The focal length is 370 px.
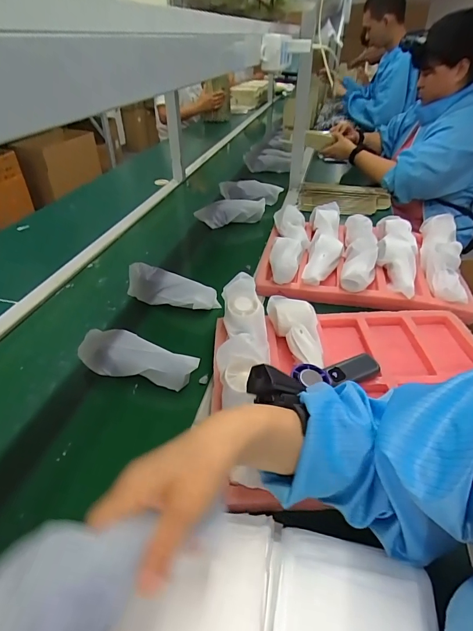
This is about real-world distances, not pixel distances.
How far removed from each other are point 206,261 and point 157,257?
0.555 ft

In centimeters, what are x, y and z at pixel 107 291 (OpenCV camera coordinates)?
(-26.6, -4.9, 76.3)

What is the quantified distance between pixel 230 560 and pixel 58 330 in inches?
19.79

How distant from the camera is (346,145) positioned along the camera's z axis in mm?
1308

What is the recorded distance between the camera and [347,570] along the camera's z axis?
0.338m

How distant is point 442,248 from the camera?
0.755 m

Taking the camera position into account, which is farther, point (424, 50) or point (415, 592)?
point (424, 50)

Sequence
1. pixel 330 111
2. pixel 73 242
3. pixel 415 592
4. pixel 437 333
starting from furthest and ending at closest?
pixel 330 111 > pixel 73 242 > pixel 437 333 > pixel 415 592

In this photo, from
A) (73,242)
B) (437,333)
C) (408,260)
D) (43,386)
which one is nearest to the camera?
(43,386)

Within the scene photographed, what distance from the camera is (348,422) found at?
329 mm

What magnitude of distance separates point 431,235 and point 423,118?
1.989 ft

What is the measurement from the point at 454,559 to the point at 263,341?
13.37 inches

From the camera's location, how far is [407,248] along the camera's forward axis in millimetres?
767

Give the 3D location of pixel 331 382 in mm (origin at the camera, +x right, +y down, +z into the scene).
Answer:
(130, 92, 504)

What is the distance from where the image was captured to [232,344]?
49.7cm

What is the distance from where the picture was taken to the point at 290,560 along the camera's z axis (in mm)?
345

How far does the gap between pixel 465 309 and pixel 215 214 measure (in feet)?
2.064

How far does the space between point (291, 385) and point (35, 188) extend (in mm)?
2620

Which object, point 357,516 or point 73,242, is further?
point 73,242

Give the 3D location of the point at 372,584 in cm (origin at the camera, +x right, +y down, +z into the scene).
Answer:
(12.1, 24.1, 33.0)

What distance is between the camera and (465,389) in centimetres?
29.5

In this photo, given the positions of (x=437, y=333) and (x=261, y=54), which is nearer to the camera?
(x=261, y=54)

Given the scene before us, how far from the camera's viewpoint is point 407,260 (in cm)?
74.6
